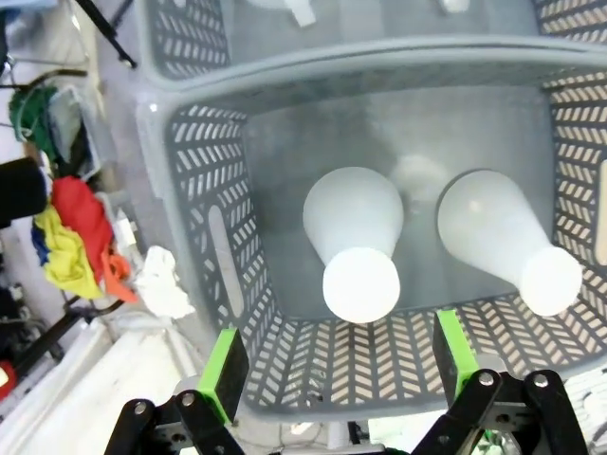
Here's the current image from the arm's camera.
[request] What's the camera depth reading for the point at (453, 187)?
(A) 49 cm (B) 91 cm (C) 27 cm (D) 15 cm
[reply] C
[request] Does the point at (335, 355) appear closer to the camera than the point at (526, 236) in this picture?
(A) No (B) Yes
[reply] A
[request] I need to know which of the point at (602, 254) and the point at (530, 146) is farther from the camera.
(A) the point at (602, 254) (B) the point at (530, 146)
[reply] B
